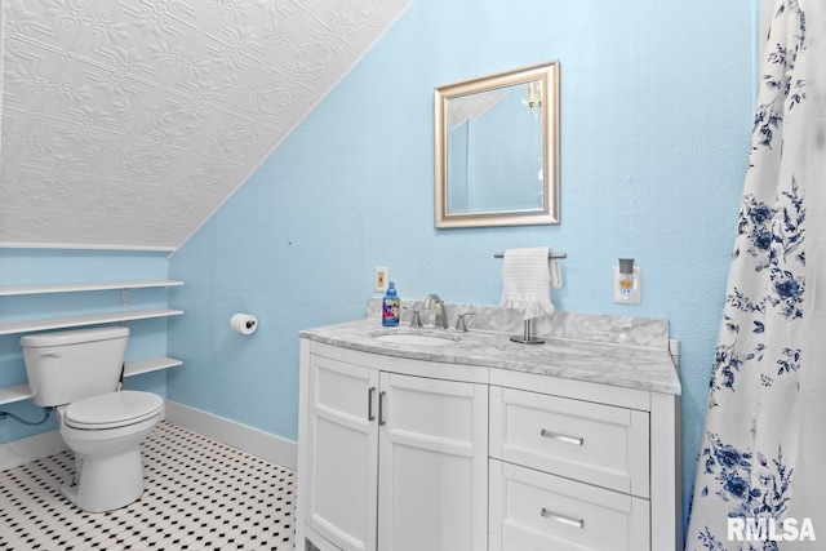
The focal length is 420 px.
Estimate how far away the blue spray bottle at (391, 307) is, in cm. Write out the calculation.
Endpoints: (392, 281), (390, 327)
True size ≈ 19.5 cm
Size in the image = √((392 − 390)² + (327 − 281)²) = 46 px
Distance = focal length × true size ÷ size in the image = 420 × 19.5 ÷ 46 = 178.0 cm
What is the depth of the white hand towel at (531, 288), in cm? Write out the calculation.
Endpoints: (527, 247), (526, 319)
True size ≈ 25.7 cm
Size in the image = √((527 − 526)² + (319 − 247)²) = 72 px
Distance = focal length × true size ÷ size in the image = 420 × 25.7 ÷ 72 = 149.9 cm
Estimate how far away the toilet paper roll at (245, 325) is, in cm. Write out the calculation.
Endpoints: (229, 324), (257, 324)
True size ≈ 15.5 cm
Size in the image = 257 − 229 = 28 px
Distance = focal length × true size ÷ size in the image = 420 × 15.5 ÷ 28 = 232.5 cm
